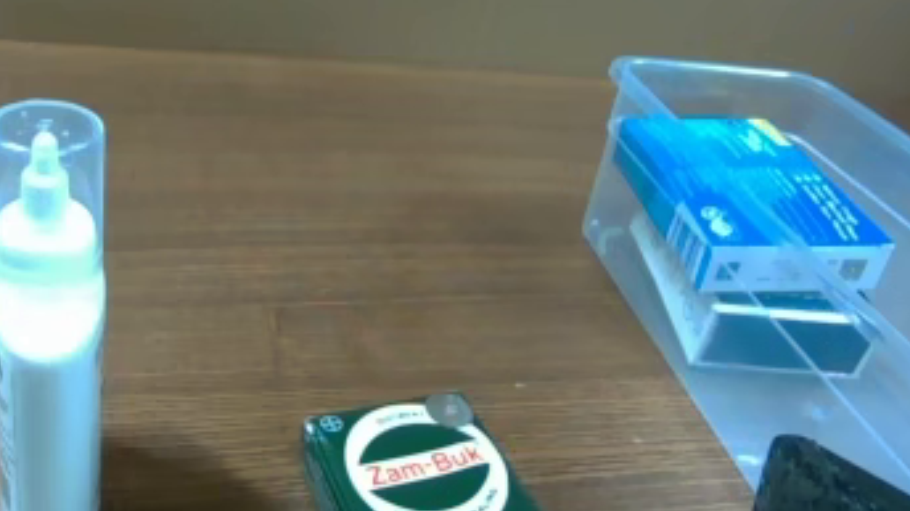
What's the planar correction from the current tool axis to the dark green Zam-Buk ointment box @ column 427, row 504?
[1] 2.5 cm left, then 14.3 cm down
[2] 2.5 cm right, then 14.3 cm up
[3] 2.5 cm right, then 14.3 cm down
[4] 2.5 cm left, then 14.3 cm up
[3]
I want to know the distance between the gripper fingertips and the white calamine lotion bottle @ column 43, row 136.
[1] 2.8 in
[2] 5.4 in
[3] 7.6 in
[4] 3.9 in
[2]
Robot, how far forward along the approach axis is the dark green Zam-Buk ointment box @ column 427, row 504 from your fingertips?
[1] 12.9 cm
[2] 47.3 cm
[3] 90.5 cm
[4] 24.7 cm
[1]
